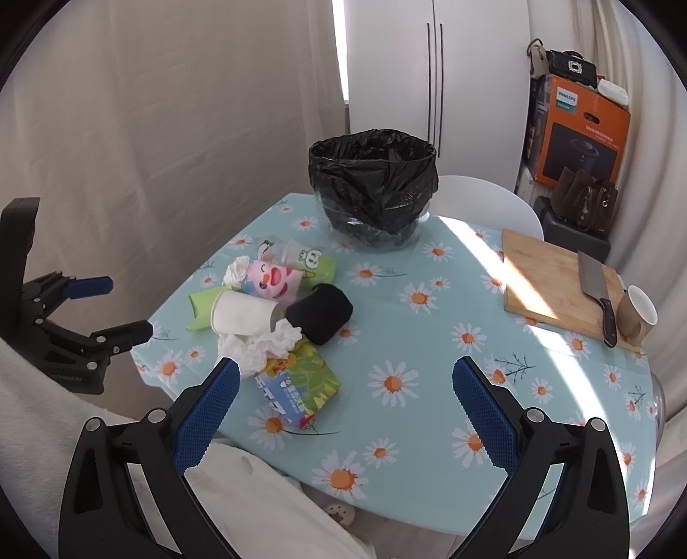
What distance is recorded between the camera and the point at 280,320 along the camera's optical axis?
32.7cm

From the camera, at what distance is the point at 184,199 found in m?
0.623

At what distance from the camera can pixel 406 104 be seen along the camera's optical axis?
3.733ft

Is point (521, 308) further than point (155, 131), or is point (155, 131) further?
point (155, 131)

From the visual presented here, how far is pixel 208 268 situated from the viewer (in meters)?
0.509

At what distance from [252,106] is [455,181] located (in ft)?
2.308

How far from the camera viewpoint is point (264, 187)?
922 millimetres

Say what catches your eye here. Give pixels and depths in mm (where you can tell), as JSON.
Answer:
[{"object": "wooden cutting board", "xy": [558, 284], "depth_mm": 381}, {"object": "cleaver", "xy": [595, 288]}, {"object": "orange box", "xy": [580, 133]}, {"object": "packet", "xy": [301, 383], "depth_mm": 282}, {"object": "white chair", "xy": [481, 194], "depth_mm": 604}, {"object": "beige mug", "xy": [638, 314]}]

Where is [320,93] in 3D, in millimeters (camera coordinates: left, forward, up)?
(104, 1024, 923)

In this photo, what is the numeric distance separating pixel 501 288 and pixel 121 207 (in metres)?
0.837

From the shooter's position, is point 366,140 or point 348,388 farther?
point 366,140

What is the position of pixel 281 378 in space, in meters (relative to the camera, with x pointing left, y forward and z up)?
(0.071, 0.292, -0.108)

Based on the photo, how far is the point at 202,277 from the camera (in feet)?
1.603

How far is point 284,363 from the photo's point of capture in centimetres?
31.0

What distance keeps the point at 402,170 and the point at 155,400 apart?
3.080ft

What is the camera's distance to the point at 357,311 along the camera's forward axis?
1.317 ft

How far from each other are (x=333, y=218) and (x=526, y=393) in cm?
43.6

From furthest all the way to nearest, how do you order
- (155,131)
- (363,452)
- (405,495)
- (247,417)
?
(155,131) → (247,417) → (363,452) → (405,495)
